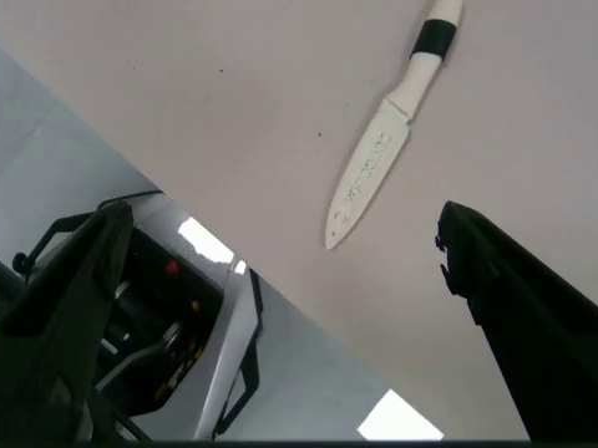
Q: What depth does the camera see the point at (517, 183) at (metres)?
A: Around 0.279 metres.
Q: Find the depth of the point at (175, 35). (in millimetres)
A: Somewhere near 292 millimetres.
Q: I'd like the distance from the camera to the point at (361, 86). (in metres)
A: 0.286 metres or so.
